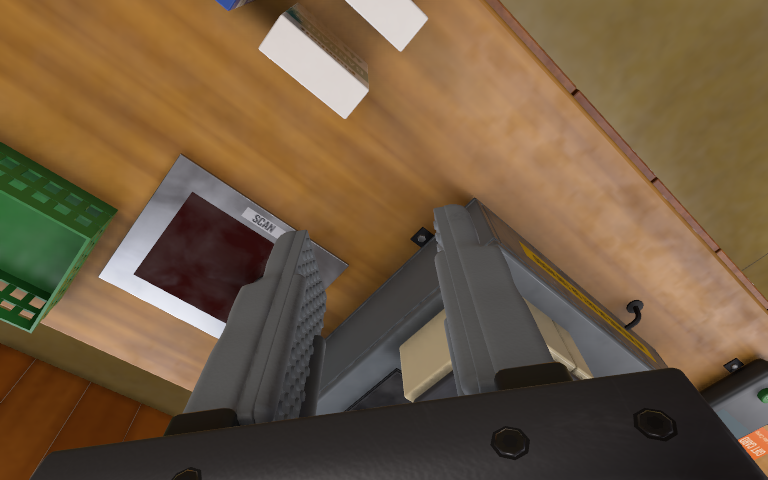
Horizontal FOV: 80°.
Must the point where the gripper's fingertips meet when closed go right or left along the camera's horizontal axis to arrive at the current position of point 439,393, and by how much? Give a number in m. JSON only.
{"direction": "right", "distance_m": 0.052}

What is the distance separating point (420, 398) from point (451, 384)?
3.4 centimetres

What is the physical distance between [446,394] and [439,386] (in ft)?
0.036

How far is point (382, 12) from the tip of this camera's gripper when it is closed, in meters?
0.231

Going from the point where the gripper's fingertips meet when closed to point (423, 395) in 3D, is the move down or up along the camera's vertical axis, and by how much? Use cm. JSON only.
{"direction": "down", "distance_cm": 13.7}

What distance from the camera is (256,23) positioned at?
0.407m

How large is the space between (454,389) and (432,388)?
20mm

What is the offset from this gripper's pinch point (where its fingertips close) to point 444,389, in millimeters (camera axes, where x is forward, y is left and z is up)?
(253, -56, -129)

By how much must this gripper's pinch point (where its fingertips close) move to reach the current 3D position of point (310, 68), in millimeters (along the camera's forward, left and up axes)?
(180, 52, 131)

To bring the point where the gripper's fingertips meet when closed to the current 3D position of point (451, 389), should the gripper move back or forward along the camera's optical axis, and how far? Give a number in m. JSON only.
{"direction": "forward", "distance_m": 0.254}

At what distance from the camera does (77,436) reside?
1.723 meters

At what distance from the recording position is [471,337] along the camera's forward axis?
0.090 m

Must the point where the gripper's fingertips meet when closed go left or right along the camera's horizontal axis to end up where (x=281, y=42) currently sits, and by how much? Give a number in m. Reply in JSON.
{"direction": "left", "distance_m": 0.071}

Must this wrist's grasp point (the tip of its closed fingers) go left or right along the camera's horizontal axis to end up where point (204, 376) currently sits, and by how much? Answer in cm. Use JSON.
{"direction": "left", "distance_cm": 3.5}

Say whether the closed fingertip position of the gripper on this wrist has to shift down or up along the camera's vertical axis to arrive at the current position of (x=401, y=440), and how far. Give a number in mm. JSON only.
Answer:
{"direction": "down", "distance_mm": 22}

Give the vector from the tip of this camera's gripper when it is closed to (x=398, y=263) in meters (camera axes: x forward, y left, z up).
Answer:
(0.398, -0.020, -0.024)

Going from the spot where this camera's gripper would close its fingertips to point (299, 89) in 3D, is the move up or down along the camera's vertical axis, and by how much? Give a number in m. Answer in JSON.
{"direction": "up", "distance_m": 0.150}

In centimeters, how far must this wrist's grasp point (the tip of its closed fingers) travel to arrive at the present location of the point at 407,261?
39.4

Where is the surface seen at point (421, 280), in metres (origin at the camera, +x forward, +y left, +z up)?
(0.495, -0.041, -0.044)

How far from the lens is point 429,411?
64 mm
